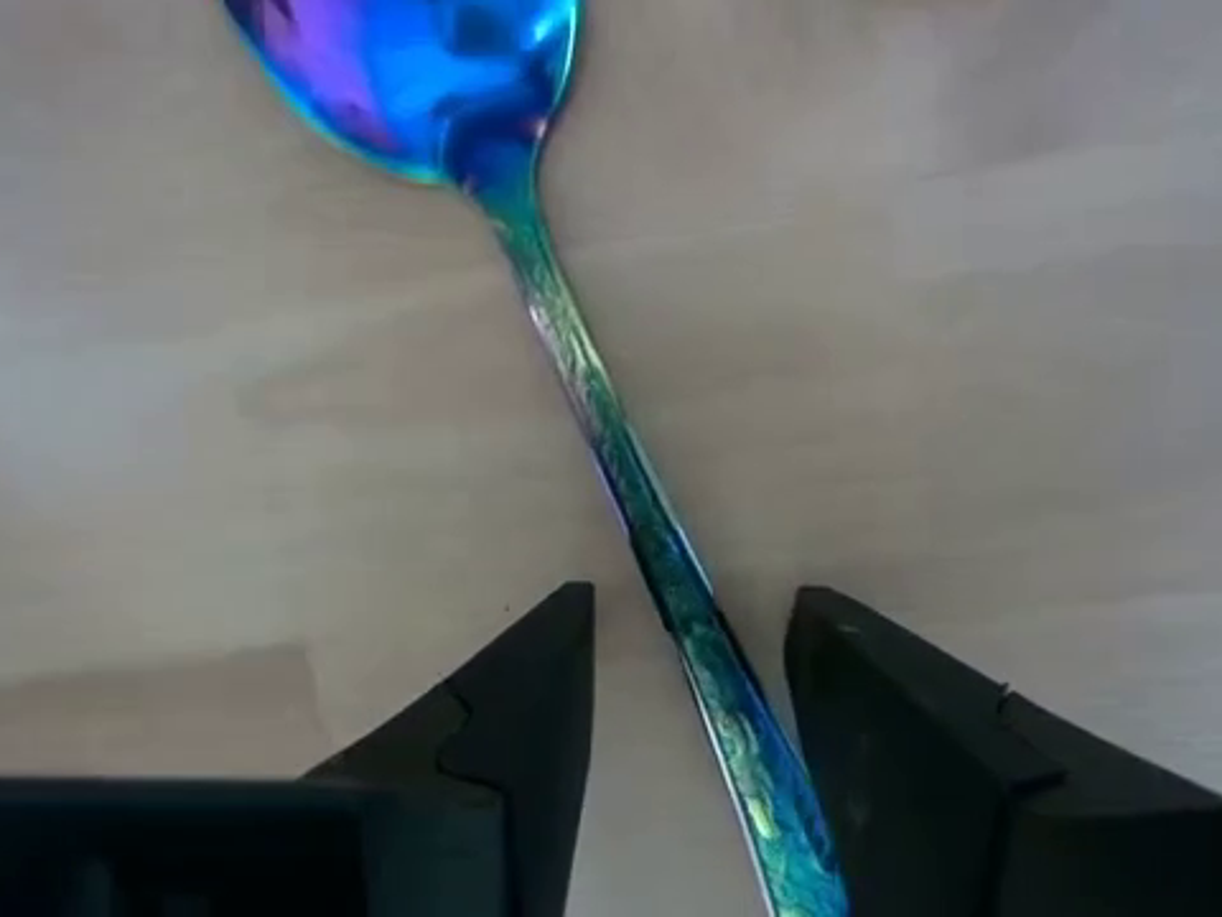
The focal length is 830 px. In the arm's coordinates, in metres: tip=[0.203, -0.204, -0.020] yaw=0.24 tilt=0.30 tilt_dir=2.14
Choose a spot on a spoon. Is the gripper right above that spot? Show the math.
Spoon: at (423, 80)
Where the gripper would land: (674, 611)
Gap right in the image ≈ -0.030 m
Gap up in the image ≈ 0.067 m
Image right, in the arm's axes = (cos(yaw), sin(yaw)) = (cos(0.24), sin(0.24)) = (0.971, 0.238)
Image up, in the arm's axes = (-sin(yaw), cos(yaw)) = (-0.238, 0.971)
Move = gap right × image right + gap up × image up = -0.030 × (0.971, 0.238) + 0.067 × (-0.238, 0.971) = (-0.045, 0.058) m
Goal = tip + move = (0.203, -0.204) + (-0.045, 0.058) = (0.158, -0.146) m
Length of the move = √((-0.045)² + 0.058²) = 0.073 m
Lined up (within 0.02 m)? 0.073 ≥ 0.02, so no
